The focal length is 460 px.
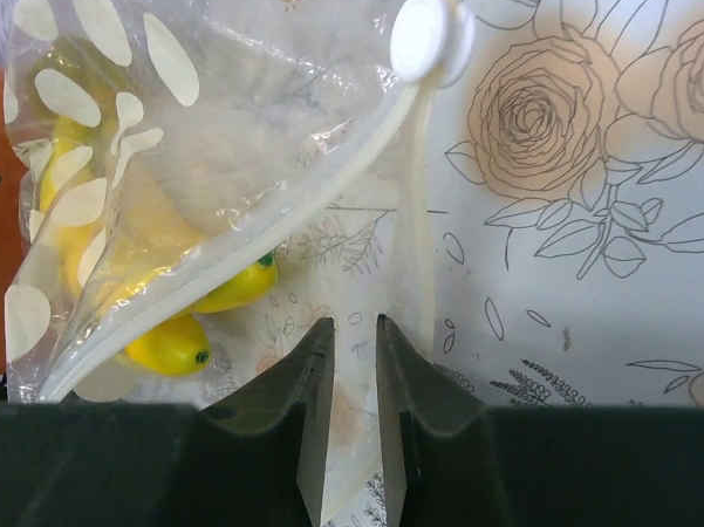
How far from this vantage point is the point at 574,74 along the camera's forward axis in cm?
11.1

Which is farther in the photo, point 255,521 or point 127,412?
point 255,521

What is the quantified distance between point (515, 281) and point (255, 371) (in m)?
0.16

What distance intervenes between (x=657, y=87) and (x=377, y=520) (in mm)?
179

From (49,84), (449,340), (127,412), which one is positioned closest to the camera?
(127,412)

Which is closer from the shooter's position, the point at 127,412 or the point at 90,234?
the point at 127,412

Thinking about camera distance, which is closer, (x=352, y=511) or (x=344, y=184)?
(x=344, y=184)

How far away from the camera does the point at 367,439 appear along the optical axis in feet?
0.60

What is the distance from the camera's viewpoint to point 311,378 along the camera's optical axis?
0.312ft

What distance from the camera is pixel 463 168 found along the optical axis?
0.14 meters

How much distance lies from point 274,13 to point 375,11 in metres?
0.06

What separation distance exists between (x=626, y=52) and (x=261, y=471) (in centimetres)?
11.3

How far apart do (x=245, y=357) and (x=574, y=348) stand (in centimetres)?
17.4

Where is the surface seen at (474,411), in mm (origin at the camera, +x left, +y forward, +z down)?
(-20, 75, 24)

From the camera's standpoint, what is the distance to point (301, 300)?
20.4cm

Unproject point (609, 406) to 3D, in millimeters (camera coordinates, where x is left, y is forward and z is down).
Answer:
(-20, 34, 11)

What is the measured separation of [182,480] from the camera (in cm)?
3.6

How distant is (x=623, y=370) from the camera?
0.367 ft

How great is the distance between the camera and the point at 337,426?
7.79 inches

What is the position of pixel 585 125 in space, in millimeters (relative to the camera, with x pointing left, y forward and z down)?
(-57, 111, -33)

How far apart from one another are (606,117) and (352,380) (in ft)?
0.42

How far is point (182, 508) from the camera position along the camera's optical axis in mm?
36

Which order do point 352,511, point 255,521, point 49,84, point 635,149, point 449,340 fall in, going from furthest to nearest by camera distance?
point 49,84, point 352,511, point 449,340, point 635,149, point 255,521
